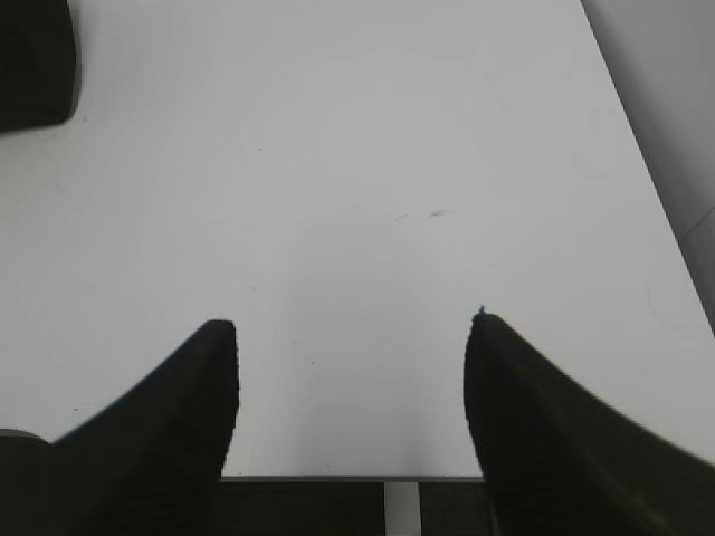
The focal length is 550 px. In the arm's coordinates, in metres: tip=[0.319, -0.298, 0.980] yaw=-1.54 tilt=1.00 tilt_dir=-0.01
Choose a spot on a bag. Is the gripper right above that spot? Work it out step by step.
Bag: at (35, 56)
Spot straight below the gripper: (327, 490)
Gap right in the picture ≈ -0.181 m
Gap up in the picture ≈ 0.237 m
Picture right, in the arm's axes = (cos(yaw), sin(yaw)) = (cos(-1.54), sin(-1.54)) = (0.031, -1.000)
Picture up, in the arm's axes = (-sin(yaw), cos(yaw)) = (1.000, 0.031)
Move = gap right · picture right + gap up · picture up = -0.181 · (0.031, -1.000) + 0.237 · (1.000, 0.031) = (0.231, 0.188) m
New position = tip + move = (0.319, -0.298) + (0.231, 0.188) = (0.550, -0.110) m
Length of the move = √(0.231² + 0.188²) = 0.298 m
Lined up (within 0.02 m)? 0.298 ≥ 0.02, so no
